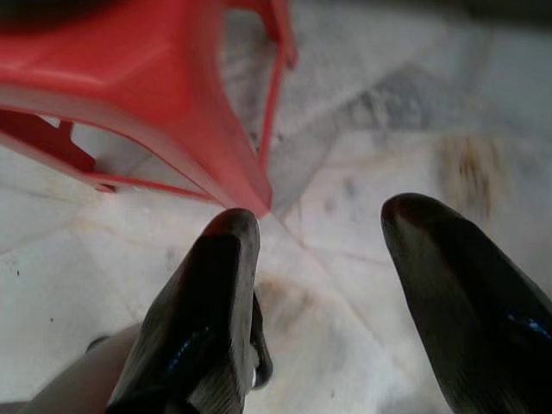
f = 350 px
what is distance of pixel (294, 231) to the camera ~638 millimetres
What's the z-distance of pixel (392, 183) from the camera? ~644 millimetres
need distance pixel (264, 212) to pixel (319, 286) ~163 millimetres
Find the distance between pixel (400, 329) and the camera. ~596 millimetres
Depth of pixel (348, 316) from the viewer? ~602 millimetres
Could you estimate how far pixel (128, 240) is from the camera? ~624 millimetres
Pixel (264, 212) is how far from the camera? ~616 millimetres
